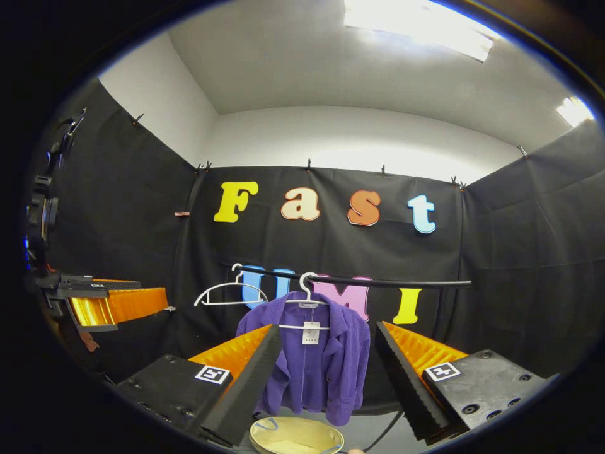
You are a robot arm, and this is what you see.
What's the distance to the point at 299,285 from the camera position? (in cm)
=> Estimated at 101.7 centimeters.
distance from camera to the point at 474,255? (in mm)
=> Around 880 millimeters.
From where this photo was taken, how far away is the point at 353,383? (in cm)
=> The camera is 43.6 centimeters from the point at 353,383.
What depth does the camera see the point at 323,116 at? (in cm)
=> I'd say 179.9 centimeters.
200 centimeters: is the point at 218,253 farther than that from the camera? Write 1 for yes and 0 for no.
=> 0
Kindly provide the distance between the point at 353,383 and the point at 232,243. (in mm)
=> Roughly 1007 millimeters in a straight line.
